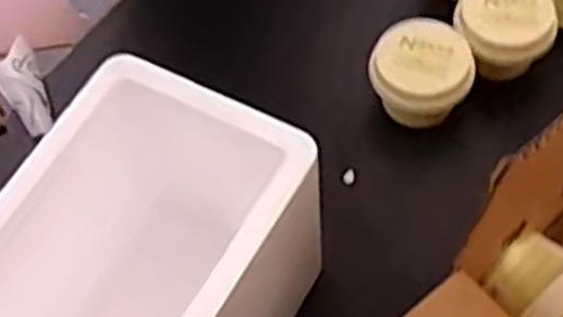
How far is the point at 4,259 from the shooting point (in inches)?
20.91

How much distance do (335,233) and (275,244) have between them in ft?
0.631

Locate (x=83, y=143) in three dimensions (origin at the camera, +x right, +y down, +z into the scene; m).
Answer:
(-0.128, -0.009, 0.553)

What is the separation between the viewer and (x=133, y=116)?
57.3 cm

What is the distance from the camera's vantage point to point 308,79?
1.297 meters

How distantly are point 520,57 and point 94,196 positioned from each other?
38.8 cm

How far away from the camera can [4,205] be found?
20.90 inches

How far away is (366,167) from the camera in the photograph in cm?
72.8

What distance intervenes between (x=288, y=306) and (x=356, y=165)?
15.9 cm

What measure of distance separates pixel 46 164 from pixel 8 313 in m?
0.108

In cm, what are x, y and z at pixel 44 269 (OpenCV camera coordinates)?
(-16.0, 7.5, 57.5)

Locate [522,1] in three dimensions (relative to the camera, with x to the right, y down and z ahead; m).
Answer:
(0.208, -0.134, 0.736)

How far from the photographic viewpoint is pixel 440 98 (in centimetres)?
71.3

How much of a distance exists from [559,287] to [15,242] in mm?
356

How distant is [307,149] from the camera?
1.728ft

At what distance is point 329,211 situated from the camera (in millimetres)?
715

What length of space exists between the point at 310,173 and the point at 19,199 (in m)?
0.182

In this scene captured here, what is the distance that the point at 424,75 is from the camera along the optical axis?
71.9cm
